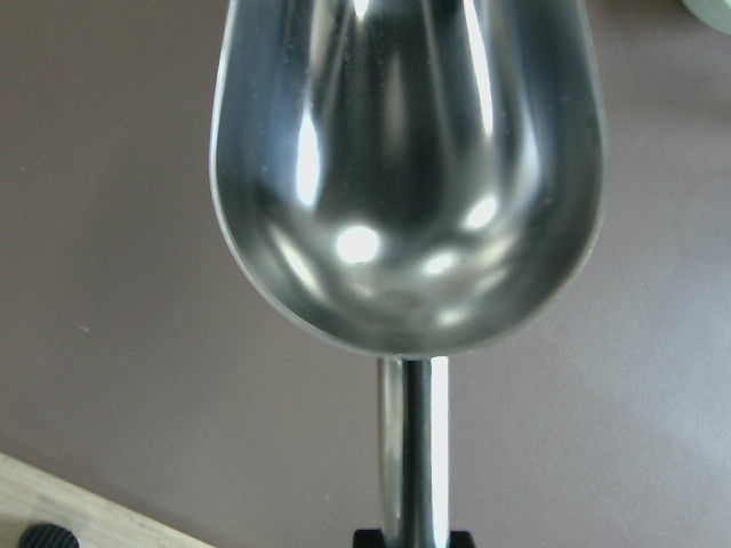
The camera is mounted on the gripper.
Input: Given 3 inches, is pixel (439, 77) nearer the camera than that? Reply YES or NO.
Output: NO
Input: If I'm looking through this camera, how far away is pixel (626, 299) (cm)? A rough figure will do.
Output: 37
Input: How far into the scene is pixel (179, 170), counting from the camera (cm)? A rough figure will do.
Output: 31
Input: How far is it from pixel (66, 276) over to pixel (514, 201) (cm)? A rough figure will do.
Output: 28
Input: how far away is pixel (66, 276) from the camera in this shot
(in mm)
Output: 316
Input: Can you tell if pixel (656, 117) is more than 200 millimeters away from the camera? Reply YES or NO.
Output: YES
